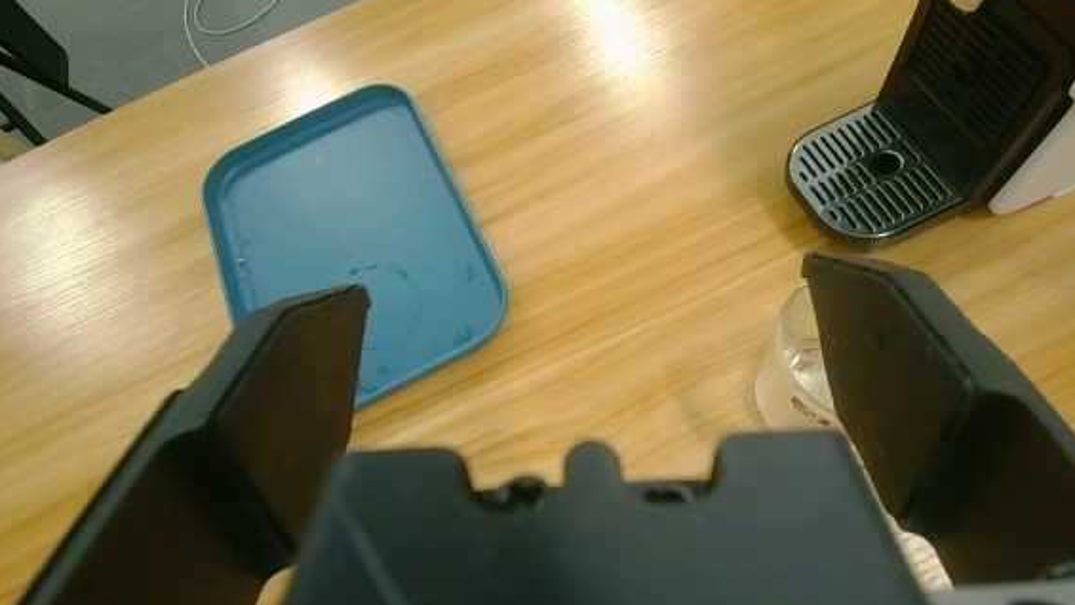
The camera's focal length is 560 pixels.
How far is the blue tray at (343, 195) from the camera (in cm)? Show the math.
Physical span ≈ 17.1 cm
Opposite edges: (231, 310), (461, 196)
Apparent span = √((461 - 231)² + (310 - 196)²) = 257 px
Depth = focal length × physical span / apparent span = 560 × 17.1 / 257 = 37.3 cm
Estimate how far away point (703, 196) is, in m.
0.371
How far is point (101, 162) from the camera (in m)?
0.451
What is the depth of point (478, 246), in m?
0.374
